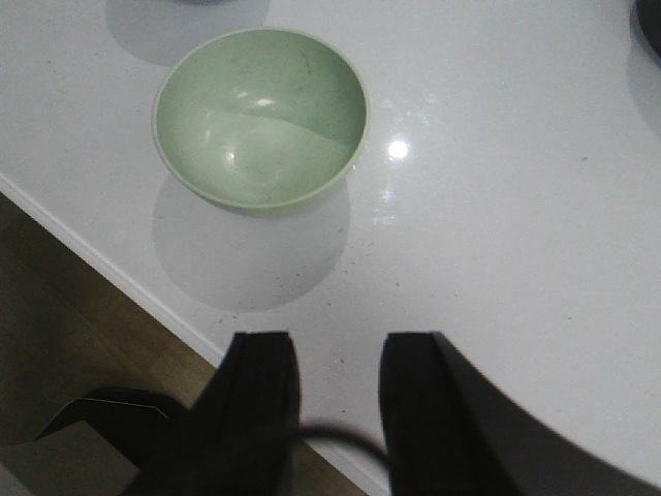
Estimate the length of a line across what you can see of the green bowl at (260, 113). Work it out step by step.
Real size ≈ 13.0 cm
Edge pixels: (153, 118), (366, 118)
Size in the image = 366 - 153 = 213 px
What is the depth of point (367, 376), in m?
0.313
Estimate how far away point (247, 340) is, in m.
0.108
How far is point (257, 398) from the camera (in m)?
0.090
